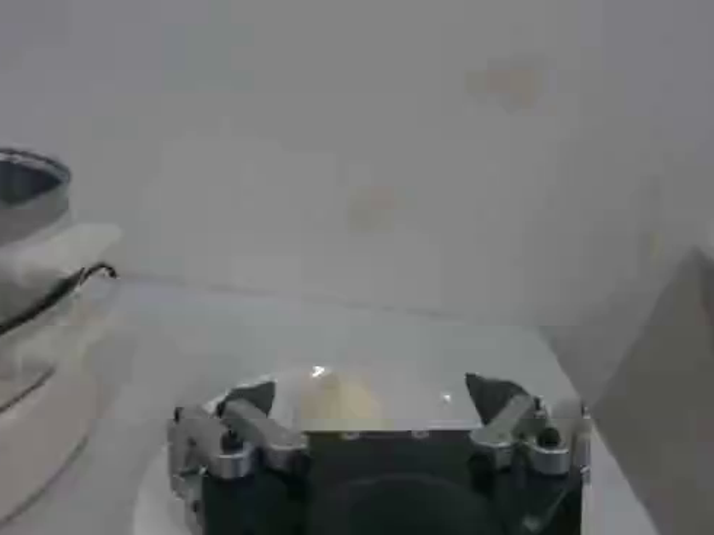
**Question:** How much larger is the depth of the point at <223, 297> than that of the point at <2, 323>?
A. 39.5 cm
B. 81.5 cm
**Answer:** A. 39.5 cm

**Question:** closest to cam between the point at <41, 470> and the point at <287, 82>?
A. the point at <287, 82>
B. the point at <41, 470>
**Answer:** B. the point at <41, 470>

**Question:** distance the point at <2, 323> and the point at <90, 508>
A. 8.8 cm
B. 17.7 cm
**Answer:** B. 17.7 cm

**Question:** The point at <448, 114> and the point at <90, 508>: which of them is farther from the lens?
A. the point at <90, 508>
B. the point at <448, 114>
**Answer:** B. the point at <448, 114>

